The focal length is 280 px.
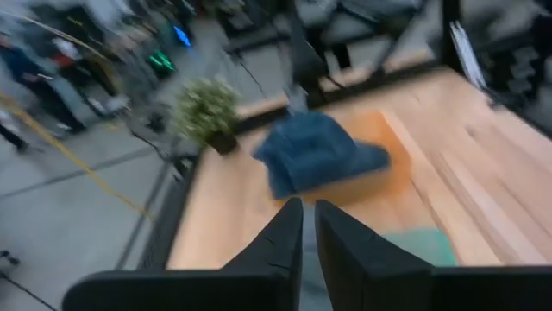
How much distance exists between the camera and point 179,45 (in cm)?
536.8

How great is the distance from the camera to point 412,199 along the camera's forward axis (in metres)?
0.468

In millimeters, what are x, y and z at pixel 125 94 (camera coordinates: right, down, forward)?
(-2487, -1040, 4511)

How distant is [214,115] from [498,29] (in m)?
0.773

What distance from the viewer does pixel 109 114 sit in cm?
428.7

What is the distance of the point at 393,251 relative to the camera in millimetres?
64

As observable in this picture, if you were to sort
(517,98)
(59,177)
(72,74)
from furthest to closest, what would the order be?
1. (72,74)
2. (59,177)
3. (517,98)

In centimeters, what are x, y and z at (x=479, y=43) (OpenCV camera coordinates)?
(52.2, -29.7, 71.5)

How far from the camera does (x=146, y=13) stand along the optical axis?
4.821m

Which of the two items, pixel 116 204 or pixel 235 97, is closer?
pixel 235 97

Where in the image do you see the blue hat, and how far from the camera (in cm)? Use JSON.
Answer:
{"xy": [315, 155], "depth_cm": 46.7}

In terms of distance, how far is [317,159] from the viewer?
462 millimetres

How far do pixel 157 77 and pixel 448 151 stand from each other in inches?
206.90

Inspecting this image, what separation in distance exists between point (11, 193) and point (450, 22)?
4673 millimetres

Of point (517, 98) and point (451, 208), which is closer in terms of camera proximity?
point (451, 208)

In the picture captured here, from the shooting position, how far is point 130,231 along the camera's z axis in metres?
2.085

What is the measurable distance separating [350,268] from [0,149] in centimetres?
644.3

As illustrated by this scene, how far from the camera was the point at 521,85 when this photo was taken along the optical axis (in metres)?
0.726
